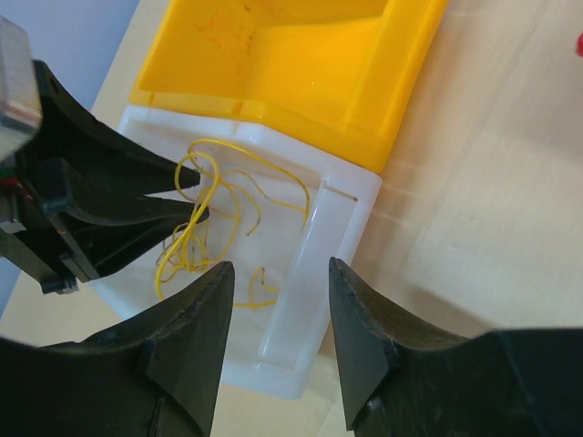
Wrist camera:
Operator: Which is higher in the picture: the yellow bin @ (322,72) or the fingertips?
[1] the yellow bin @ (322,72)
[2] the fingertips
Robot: 1
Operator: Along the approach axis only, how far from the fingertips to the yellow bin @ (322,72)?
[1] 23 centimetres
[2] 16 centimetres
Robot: 2
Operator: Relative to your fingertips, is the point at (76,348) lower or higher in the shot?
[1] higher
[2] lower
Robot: 2
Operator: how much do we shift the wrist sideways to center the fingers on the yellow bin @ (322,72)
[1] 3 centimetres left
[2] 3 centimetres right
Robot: 2
